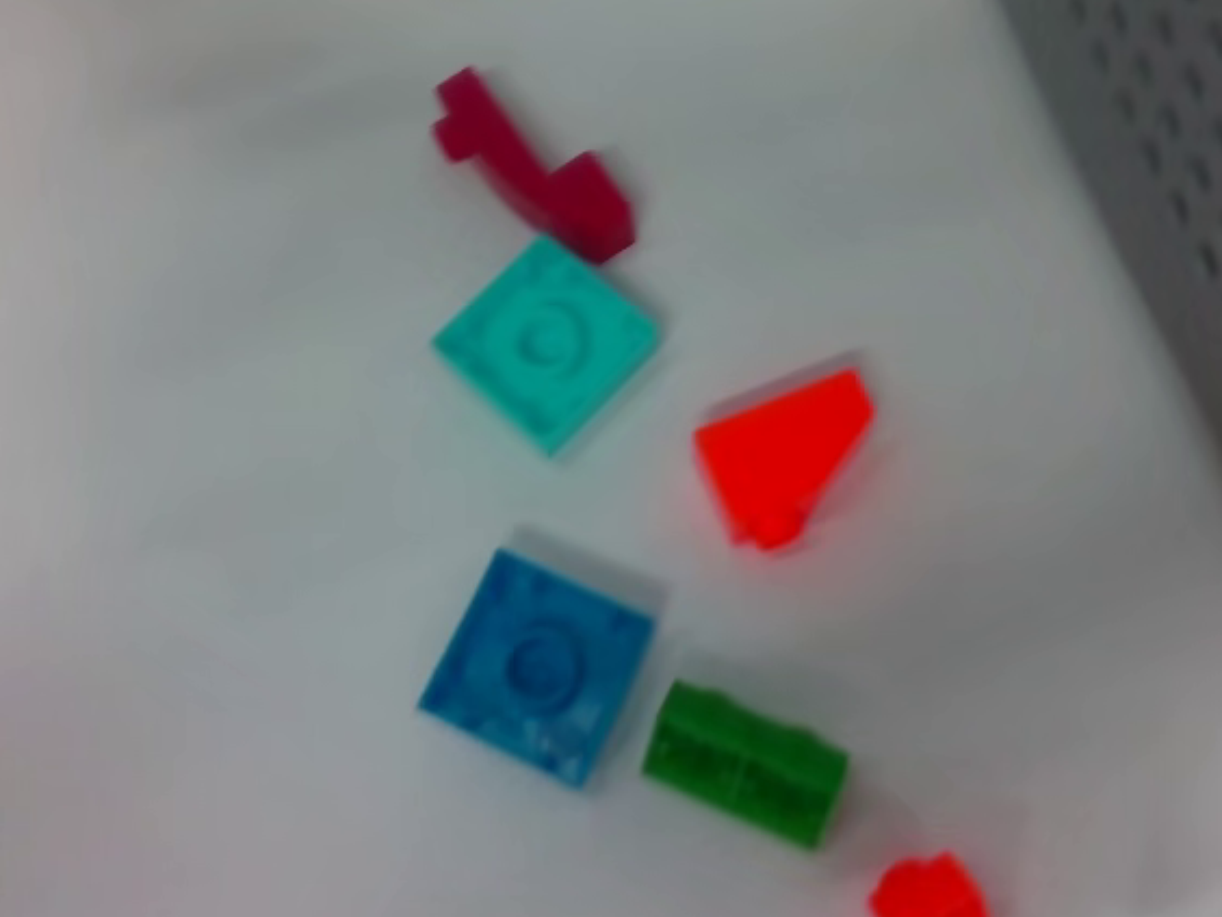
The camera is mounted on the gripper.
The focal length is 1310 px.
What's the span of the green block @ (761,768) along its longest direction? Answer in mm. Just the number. 31
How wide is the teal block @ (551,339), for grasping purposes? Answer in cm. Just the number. 3.2
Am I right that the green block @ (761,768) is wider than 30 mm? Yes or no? No.
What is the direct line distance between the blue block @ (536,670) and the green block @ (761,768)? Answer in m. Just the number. 0.041
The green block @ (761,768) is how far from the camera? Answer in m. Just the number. 0.216
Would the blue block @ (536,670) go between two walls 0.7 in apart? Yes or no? No.
